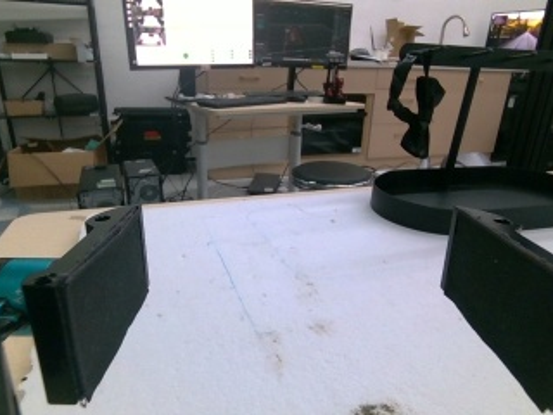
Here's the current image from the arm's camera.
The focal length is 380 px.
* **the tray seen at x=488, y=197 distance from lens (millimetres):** 542
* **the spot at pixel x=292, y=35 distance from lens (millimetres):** 1890
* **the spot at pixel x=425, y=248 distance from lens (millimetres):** 384
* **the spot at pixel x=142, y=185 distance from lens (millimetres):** 1638
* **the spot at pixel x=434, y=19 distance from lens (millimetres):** 3197
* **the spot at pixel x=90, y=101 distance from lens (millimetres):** 2544
